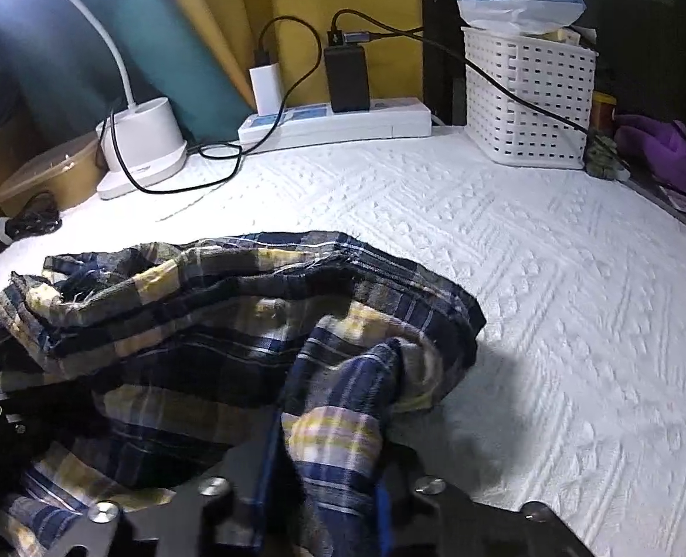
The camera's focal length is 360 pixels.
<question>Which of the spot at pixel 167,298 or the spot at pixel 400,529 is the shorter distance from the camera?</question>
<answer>the spot at pixel 400,529</answer>
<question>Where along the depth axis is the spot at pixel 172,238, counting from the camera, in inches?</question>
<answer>approximately 9.3 in</answer>
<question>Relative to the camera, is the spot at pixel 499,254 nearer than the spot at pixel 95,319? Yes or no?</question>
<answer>no</answer>
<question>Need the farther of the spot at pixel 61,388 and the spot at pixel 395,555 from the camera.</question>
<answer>the spot at pixel 61,388</answer>
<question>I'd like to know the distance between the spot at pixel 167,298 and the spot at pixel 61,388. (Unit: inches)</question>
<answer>approximately 2.1 in</answer>
